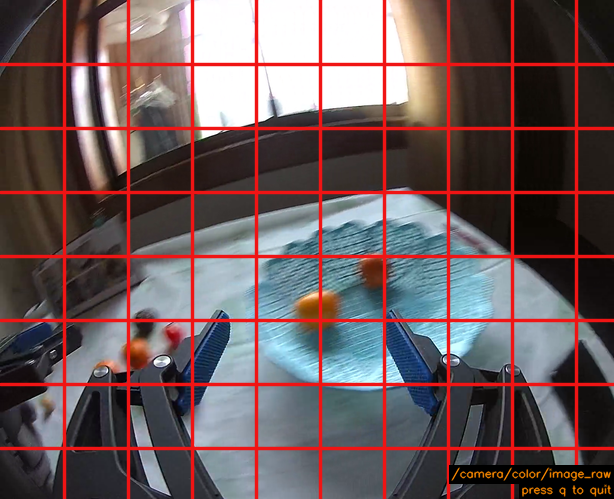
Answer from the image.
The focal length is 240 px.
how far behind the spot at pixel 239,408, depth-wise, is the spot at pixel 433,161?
Approximately 54.1 cm.
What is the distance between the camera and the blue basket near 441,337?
Approximately 16.8 cm.
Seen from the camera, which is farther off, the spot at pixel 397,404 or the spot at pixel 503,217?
The spot at pixel 503,217.
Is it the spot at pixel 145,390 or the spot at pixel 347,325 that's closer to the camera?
The spot at pixel 145,390.
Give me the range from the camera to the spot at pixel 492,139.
Approximately 57.7 cm.
